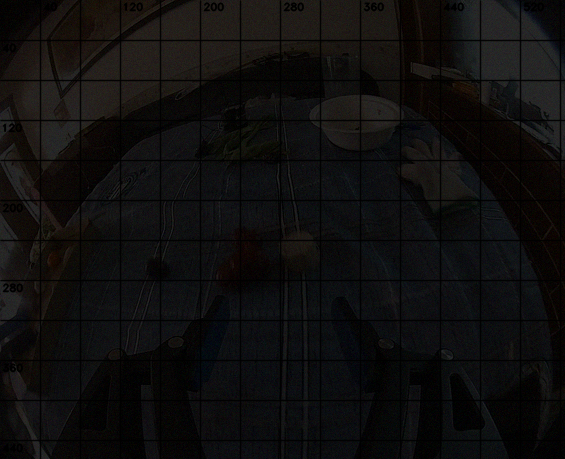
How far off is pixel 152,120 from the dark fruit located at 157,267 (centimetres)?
152.0 cm.
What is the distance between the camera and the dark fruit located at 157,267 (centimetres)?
19.4 cm.
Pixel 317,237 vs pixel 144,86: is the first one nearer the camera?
Yes.
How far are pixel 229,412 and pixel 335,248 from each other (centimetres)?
15.7 cm.
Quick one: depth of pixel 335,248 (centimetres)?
18.4 cm.
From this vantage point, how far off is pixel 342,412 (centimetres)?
10.4 cm.
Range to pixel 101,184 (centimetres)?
43.8 cm.
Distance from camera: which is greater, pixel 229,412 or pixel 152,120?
Pixel 152,120.
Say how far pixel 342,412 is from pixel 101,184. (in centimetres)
68.7 cm.
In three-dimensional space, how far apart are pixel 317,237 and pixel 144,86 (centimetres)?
190.0 cm.
